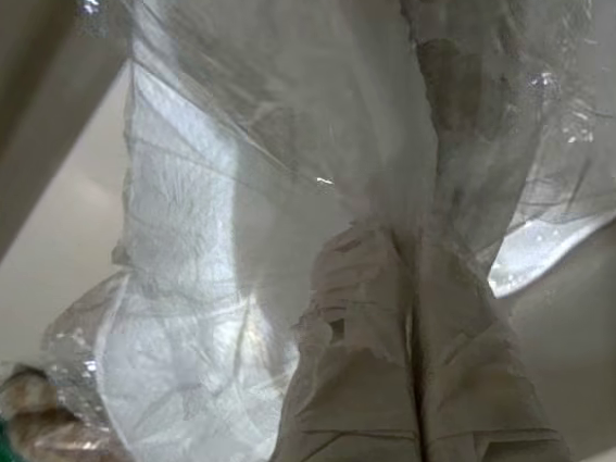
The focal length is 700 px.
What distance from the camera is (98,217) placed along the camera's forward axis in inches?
17.90

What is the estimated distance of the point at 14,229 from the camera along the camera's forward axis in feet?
1.565

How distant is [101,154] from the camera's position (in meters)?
0.426

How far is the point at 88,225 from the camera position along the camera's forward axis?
0.461 metres
